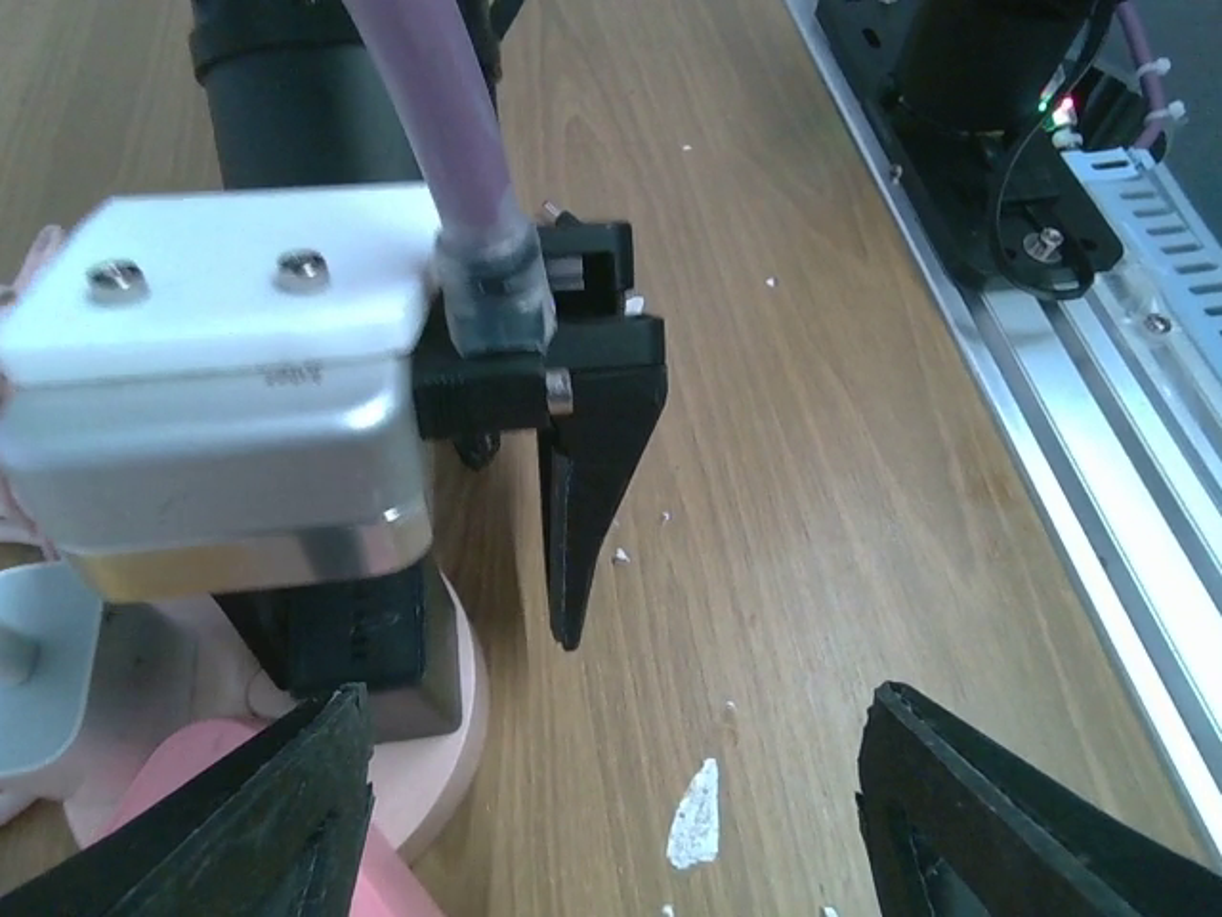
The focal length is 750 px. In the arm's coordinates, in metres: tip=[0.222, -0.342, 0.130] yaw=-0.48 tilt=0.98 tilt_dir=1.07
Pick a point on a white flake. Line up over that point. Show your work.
White flake: at (695, 820)
Spot straight below the gripper: (606, 822)
Error right in the image ≈ 0.023 m
Error up in the image ≈ 0.001 m
Image right, in the arm's axes = (cos(yaw), sin(yaw)) = (cos(-0.48), sin(-0.48)) = (0.887, -0.462)
Image up, in the arm's axes = (-sin(yaw), cos(yaw)) = (0.462, 0.887)
Move = error right × image right + error up × image up = 0.023 × (0.887, -0.462) + 0.001 × (0.462, 0.887) = (0.021, -0.010) m
Target = tip + move = (0.222, -0.342) + (0.021, -0.010) = (0.243, -0.352) m
Distance to move = √(0.021² + (-0.010)²) = 0.023 m
Already lined up (within 0.02 m)? 0.023 ≥ 0.02, so no
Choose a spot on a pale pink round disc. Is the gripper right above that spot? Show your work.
Pale pink round disc: at (455, 749)
Spot straight below the gripper: (606, 822)
Error right in the image ≈ -0.037 m
Error up in the image ≈ 0.015 m
Image right, in the arm's axes = (cos(yaw), sin(yaw)) = (cos(-0.48), sin(-0.48)) = (0.887, -0.462)
Image up, in the arm's axes = (-sin(yaw), cos(yaw)) = (0.462, 0.887)
Move = error right × image right + error up × image up = -0.037 × (0.887, -0.462) + 0.015 × (0.462, 0.887) = (-0.026, 0.030) m
Target = tip + move = (0.222, -0.342) + (-0.026, 0.030) = (0.196, -0.312) m
Distance to move = √((-0.026)² + 0.030²) = 0.040 m
Lined up (within 0.02 m)? 0.040 ≥ 0.02, so no
